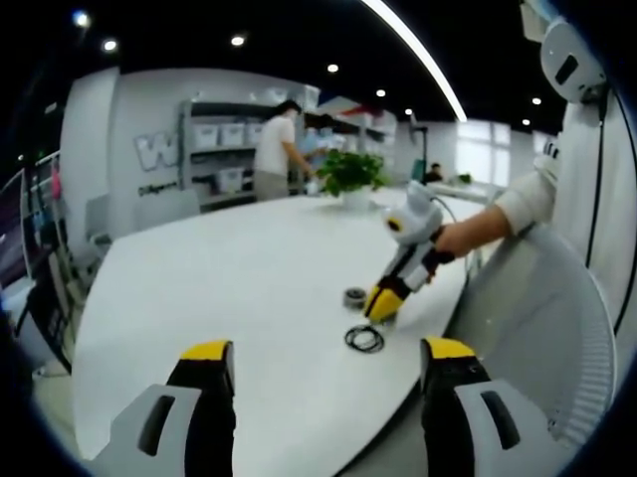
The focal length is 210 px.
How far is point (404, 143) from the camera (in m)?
4.67
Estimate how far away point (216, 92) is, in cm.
203.1
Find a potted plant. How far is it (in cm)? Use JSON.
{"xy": [352, 174], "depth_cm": 92.6}
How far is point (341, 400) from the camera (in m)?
0.18
